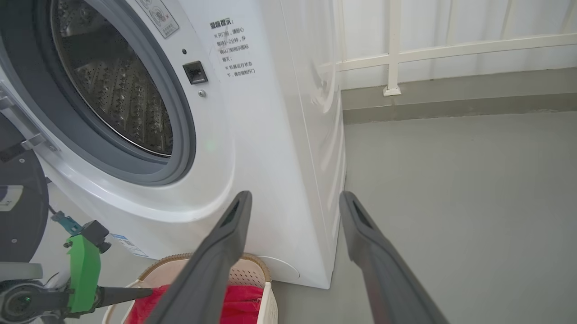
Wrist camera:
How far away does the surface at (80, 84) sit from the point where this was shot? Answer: I'd say 40.5 cm.
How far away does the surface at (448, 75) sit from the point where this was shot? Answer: I'd say 93.6 cm.
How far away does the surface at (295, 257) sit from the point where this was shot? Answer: I'd say 36.7 cm.
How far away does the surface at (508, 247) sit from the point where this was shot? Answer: I'd say 42.1 cm.
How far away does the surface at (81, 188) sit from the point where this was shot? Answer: I'd say 43.5 cm.
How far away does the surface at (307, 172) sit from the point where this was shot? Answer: I'd say 27.0 cm.
